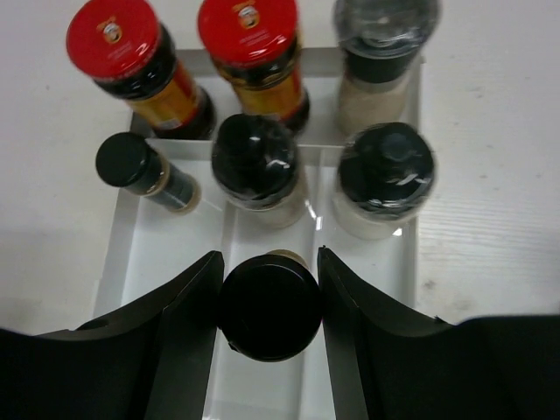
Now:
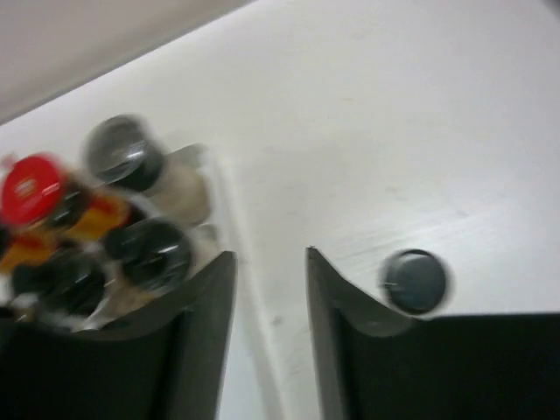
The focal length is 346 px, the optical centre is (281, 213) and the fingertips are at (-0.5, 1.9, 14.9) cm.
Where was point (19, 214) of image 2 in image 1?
[238, 49]
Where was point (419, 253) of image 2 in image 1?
out of view
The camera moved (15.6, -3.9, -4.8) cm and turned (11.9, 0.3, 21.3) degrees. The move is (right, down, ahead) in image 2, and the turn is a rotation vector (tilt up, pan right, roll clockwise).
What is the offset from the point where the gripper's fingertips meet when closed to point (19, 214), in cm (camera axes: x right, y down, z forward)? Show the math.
Same point in image 1: (238, 49)
Lens distortion: small
Without the rotation = (238, 49) rotated by (-11.9, -0.3, -21.3) degrees = (199, 153)
Parallax in x = 199 - 19 = 180 px
Pixels from centre = 199 - 281 = -82 px
Depth = (focal length * move right - pixels from centre * move ahead) / parallax = (346 * 15.6 - (-82) * (-4.8)) / 180 = (5397.6 - 393.6) / 180 = 5004 / 180 = 27.8 cm
Right of the camera: about -21.4 cm
Down from the camera: about 0.1 cm
From the fingertips = (right, down, depth) - fingertips = (-21.4, 0.1, 27.8) - (-0.5, 1.9, 14.9) = (-20.9, -1.8, 12.9) cm
Between the fingers? no
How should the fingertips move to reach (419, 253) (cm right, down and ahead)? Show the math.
Same point in image 1: out of view, so can't triangulate
Estimated depth: about 21.8 cm
Right of the camera = (x - centre x) * depth / focal length = (419 - 281) * 21.8 / 346 = 8.7 cm
Down from the camera = (y - centre y) * depth / focal length = (253 - 213) * 21.8 / 346 = 2.5 cm
From the fingertips = (right, down, depth) - fingertips = (8.7, 2.5, 21.8) - (-0.5, 1.9, 14.9) = (9.2, 0.6, 6.9) cm
Between the fingers? no
